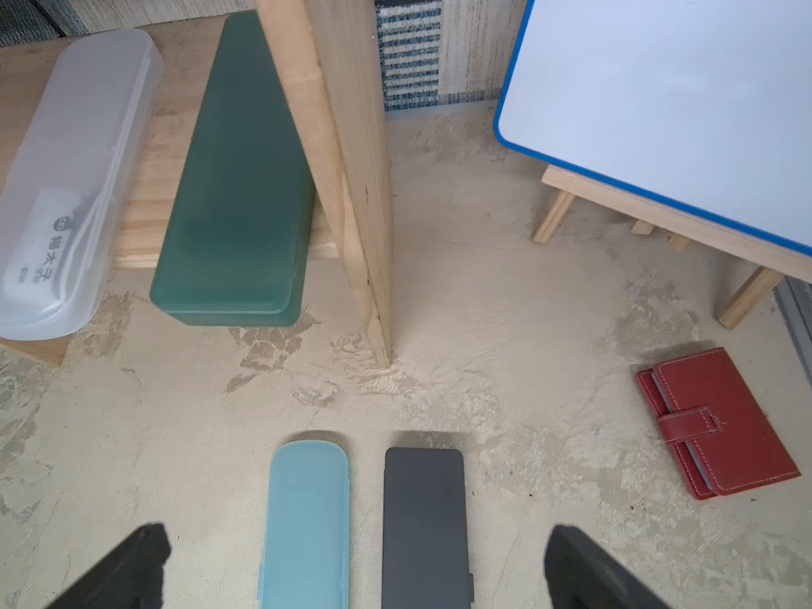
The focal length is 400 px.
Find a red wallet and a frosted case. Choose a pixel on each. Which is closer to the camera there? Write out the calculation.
Red wallet: at (729, 452), depth: about 32.5 cm
Frosted case: at (35, 283), depth: about 21.7 cm
Depths: 21.7 < 32.5
Closer to the camera: frosted case
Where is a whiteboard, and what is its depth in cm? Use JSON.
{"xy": [737, 92], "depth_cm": 28.0}
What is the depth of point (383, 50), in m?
0.50
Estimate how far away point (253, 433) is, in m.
0.41
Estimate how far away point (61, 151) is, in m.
0.26
